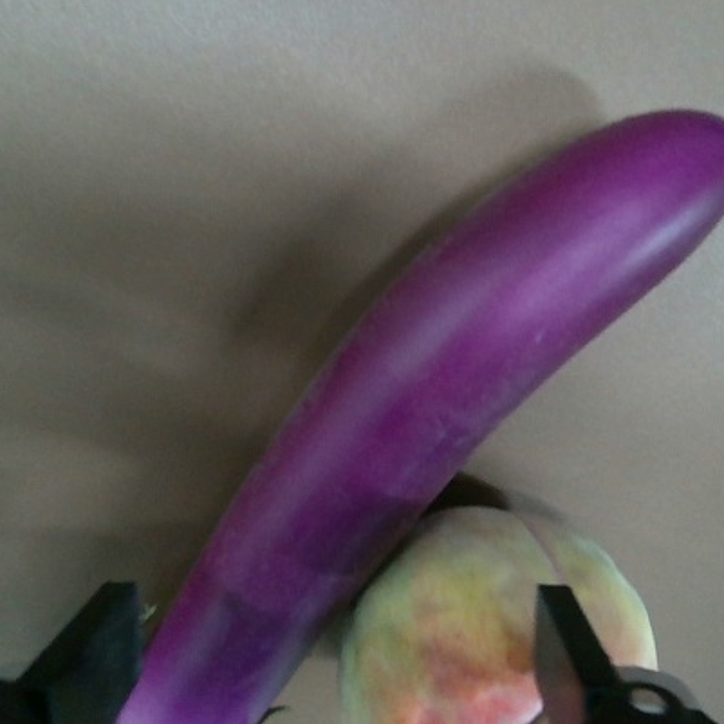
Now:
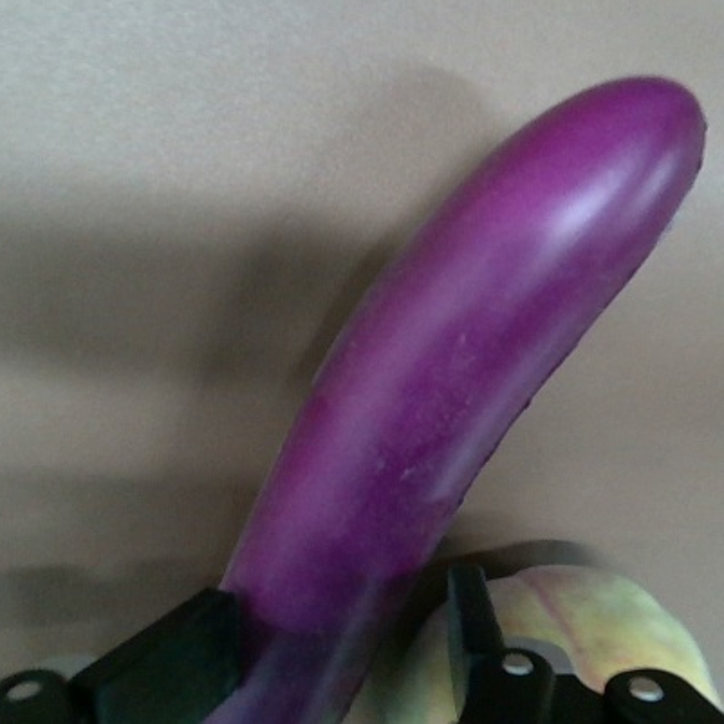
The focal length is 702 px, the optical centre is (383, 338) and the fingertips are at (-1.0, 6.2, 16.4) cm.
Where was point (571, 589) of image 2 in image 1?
[551, 526]
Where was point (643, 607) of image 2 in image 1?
[608, 562]
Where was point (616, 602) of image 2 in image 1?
[589, 550]
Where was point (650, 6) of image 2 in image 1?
out of view
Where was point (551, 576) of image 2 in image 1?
[536, 513]
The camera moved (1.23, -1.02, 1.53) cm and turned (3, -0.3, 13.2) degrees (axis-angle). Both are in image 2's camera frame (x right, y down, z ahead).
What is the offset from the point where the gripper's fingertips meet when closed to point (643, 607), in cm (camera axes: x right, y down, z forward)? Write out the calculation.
In image 1: (608, 562)
Lens distortion: small
Without the rotation = (608, 562) rotated by (-3, 0.3, -13.2) degrees = (666, 544)
Disparity in y = 544 - 607 = -63 px
Pixels from centre = 544 - 338 = 206 px
Depth = (focal length * move down - pixels from centre * move ahead) / disparity = (702 * (-1.02) - 206 * 1.53) / (-63) = (-716.04 - 315.18) / (-63) = -1031.22 / (-63) = 16.4 cm
Right of the camera = (x - centre x) * depth / focal length = (643 - 383) * 16.4 / 702 = 6.1 cm
Down from the camera = (y - centre y) * depth / focal length = (607 - 338) * 16.4 / 702 = 6.3 cm
From the fingertips = (right, down, depth) - fingertips = (6.1, 6.3, 16.4) - (-1.0, 6.2, 16.4) = (7.1, 0.1, 0.0) cm
If I closed now, would that point be between the fingertips? no
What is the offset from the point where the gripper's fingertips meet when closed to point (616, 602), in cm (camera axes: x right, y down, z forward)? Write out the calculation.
In image 1: (589, 550)
Lens distortion: small
Without the rotation = (589, 550) rotated by (-3, 0.3, -13.2) degrees = (644, 536)
Disparity in y = 536 - 602 = -66 px
Pixels from centre = 536 - 338 = 198 px
Depth = (focal length * move down - pixels from centre * move ahead) / disparity = (702 * (-1.02) - 198 * 1.53) / (-66) = (-716.04 - 302.94) / (-66) = -1018.98 / (-66) = 15.4 cm
Right of the camera = (x - centre x) * depth / focal length = (616 - 383) * 15.4 / 702 = 5.1 cm
Down from the camera = (y - centre y) * depth / focal length = (602 - 338) * 15.4 / 702 = 5.8 cm
From the fingertips = (right, down, depth) - fingertips = (5.1, 5.8, 15.4) - (-1.0, 6.2, 16.4) = (6.1, -0.4, -1.0) cm
If I closed now, would that point be between the fingertips? no
